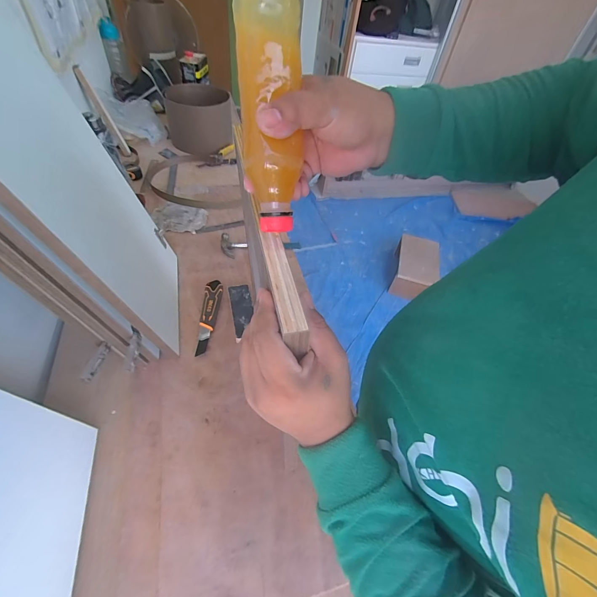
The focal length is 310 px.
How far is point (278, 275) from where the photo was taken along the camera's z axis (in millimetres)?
266

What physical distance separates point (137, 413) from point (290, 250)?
0.614 meters

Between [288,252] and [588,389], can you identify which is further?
[288,252]

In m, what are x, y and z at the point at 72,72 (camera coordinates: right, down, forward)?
(-0.761, -0.762, 1.041)

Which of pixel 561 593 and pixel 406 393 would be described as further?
pixel 406 393

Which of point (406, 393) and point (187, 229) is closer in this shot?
point (406, 393)

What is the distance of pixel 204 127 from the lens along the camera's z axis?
1338 mm

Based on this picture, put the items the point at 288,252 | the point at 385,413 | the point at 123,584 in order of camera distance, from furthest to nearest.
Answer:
the point at 288,252 > the point at 123,584 > the point at 385,413

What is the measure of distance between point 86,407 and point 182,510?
11.49 inches

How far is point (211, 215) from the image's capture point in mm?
1075

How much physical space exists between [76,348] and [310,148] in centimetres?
67.9

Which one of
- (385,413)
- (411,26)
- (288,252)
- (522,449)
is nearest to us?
(522,449)

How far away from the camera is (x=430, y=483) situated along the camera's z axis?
0.251 meters

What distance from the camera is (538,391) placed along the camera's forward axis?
0.571ft

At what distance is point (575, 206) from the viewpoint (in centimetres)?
18.3

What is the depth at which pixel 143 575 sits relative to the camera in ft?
1.536

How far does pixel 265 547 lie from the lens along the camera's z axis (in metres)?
0.506

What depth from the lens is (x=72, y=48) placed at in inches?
39.97

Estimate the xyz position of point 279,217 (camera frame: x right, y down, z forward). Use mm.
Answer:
(-16, -71, 271)

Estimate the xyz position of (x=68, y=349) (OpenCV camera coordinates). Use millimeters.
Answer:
(-500, 111, 673)

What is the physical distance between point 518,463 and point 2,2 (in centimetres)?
128.0

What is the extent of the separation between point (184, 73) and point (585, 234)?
1.792 meters

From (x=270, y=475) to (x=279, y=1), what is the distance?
2.117 ft
